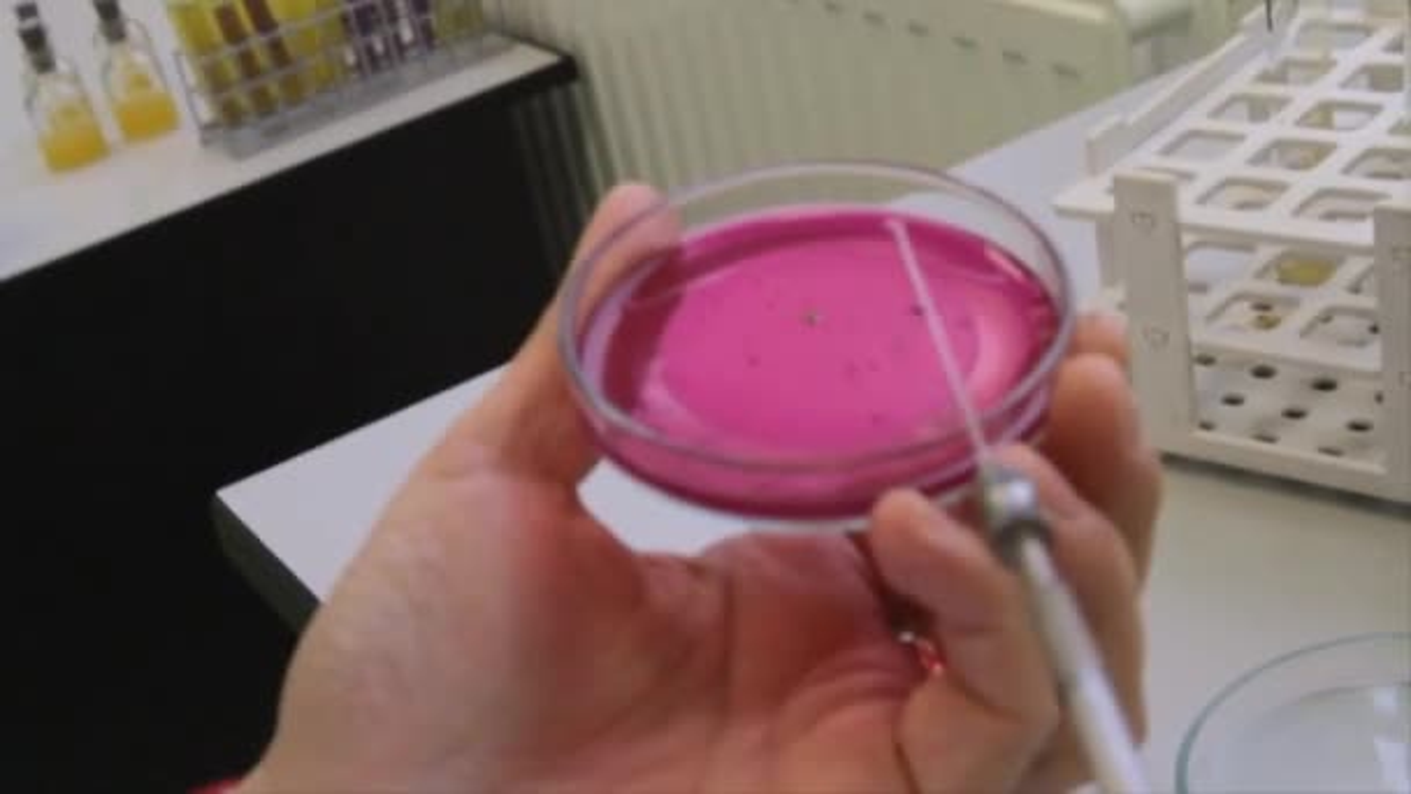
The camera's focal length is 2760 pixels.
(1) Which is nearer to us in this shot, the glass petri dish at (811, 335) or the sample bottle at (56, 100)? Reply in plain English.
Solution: The glass petri dish, by the look of it.
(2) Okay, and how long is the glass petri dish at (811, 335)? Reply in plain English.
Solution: Around 4.2 inches long.
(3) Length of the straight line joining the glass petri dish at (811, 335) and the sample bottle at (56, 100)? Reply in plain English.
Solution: I get 39.8 inches.
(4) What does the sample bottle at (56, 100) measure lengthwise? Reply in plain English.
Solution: It's 3.6 inches long.
